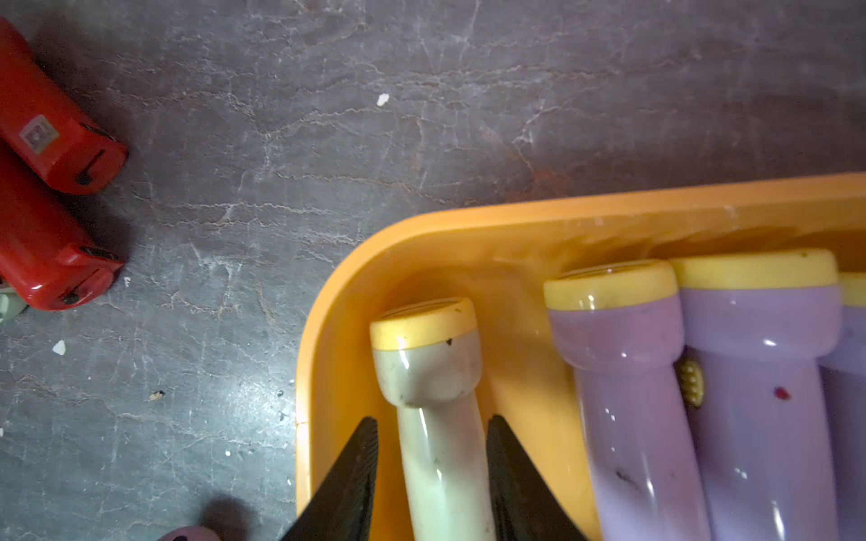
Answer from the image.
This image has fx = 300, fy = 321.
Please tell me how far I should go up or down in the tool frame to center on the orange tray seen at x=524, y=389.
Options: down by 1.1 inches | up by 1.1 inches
down by 1.1 inches

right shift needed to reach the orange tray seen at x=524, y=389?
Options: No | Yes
Yes

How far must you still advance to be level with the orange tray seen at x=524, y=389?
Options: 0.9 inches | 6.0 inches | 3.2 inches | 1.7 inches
1.7 inches

